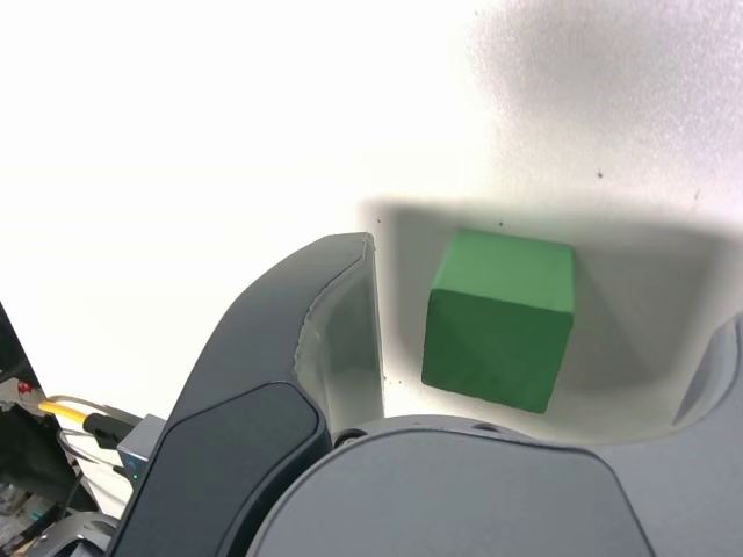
How much is the width of the solid green cube, in centimeters?
Answer:
3.9
What is the distance between the camera and the solid green cube, in centimeters?
Answer:
12.3
